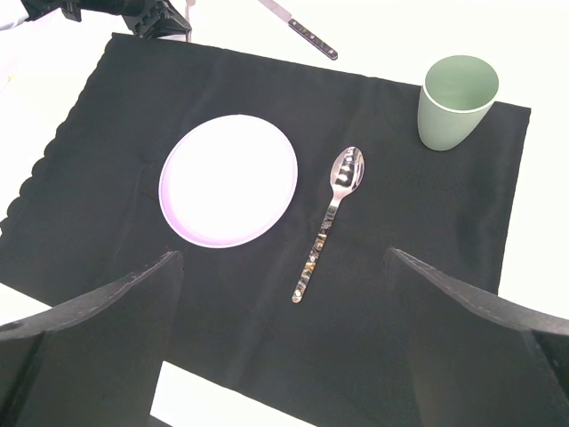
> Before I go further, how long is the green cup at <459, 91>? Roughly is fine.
11 centimeters
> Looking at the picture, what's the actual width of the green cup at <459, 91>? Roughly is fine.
7 centimeters
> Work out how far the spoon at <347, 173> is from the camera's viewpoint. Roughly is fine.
45 centimeters
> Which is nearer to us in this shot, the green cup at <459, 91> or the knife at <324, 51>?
the green cup
